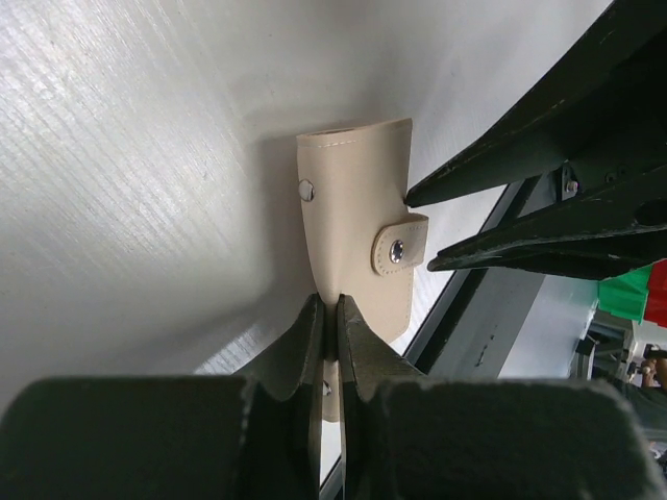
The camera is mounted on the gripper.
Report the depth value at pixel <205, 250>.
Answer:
roughly 125 millimeters
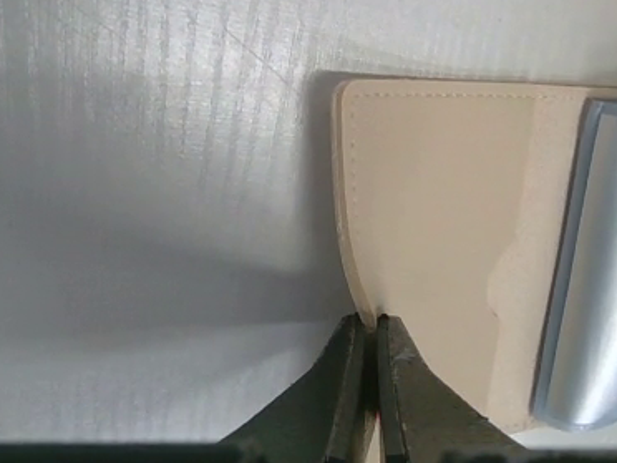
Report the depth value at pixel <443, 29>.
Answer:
roughly 140 millimeters
